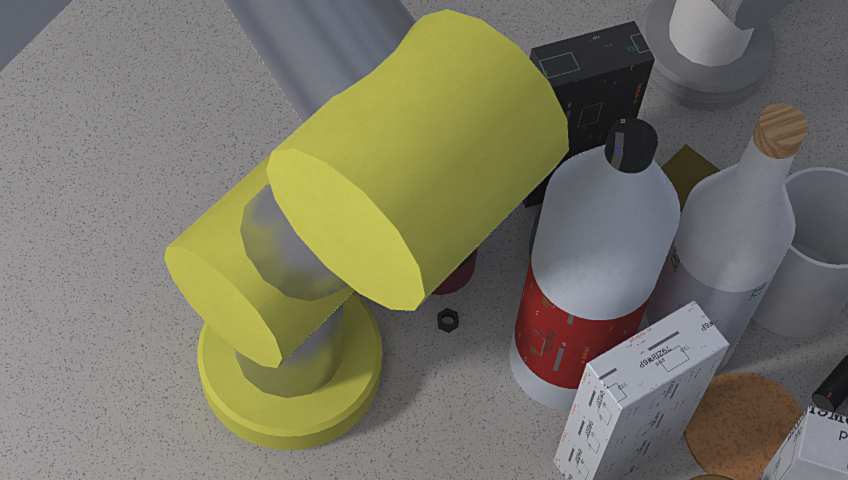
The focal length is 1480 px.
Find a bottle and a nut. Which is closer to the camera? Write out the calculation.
Bottle: at (592, 261), depth ≈ 93.7 cm
Nut: at (447, 314), depth ≈ 116.8 cm
Compare the depths: 93.7 < 116.8
Closer: bottle
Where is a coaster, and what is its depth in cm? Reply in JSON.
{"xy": [740, 425], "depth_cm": 113.4}
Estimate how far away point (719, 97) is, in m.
1.261
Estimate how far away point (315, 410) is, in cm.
109.0
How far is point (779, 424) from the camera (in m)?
1.136
